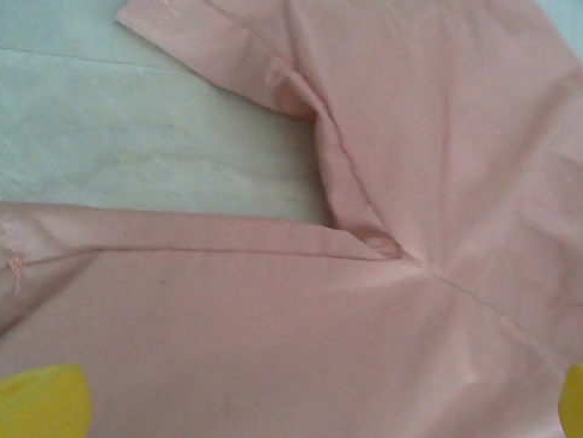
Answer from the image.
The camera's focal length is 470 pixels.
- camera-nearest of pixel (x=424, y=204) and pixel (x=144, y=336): Pixel (x=144, y=336).
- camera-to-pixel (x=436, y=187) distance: 31.6 cm.
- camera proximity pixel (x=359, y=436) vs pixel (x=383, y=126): Pixel (x=359, y=436).
